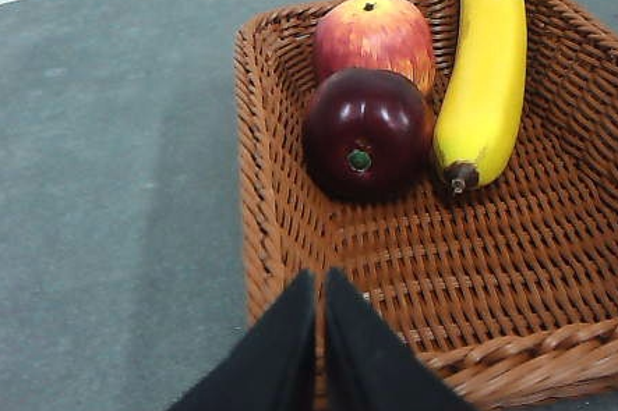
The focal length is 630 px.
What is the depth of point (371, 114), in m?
0.290
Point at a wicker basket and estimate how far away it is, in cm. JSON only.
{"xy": [593, 273], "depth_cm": 26.7}
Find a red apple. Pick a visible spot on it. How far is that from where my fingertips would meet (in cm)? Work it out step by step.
Where the fingertips would meet: pixel (325, 288), depth ≈ 12.3 cm
Red apple: pixel (380, 31), depth ≈ 33.8 cm
Ahead = object depth − fingertip depth = 33.8 − 12.3 = 21.5 cm
Right of the fingertips ≈ 3.1 cm
Down from the fingertips ≈ -8.6 cm
Distance = √(ahead² + right² + down²) = √(21.5² + 3.1² + (-8.6)²) = 23.4 cm
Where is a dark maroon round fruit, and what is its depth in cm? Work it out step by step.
Location: (367, 120)
Edge pixels: (362, 201), (372, 70)
Apparent size = √((372 − 362)² + (201 − 70)²) = 131 px
Actual size ≈ 6.4 cm
Distance = focal length × actual size ÷ apparent size = 630 × 6.4 ÷ 131 = 30.8 cm
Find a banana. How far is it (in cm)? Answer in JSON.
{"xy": [479, 120], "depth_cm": 29.8}
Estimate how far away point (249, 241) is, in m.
0.225
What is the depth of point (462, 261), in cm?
28.2
